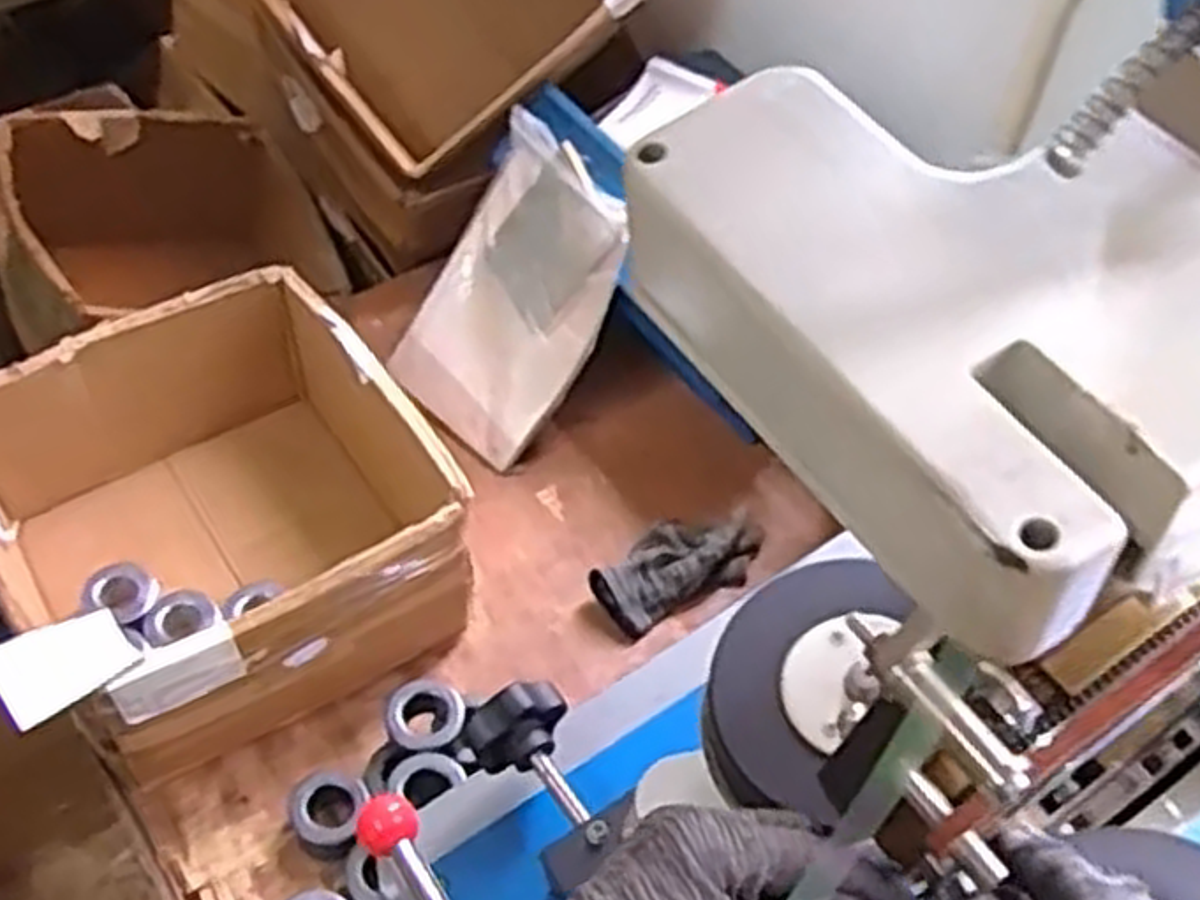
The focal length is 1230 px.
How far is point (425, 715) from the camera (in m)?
0.94
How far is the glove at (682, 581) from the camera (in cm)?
107.3
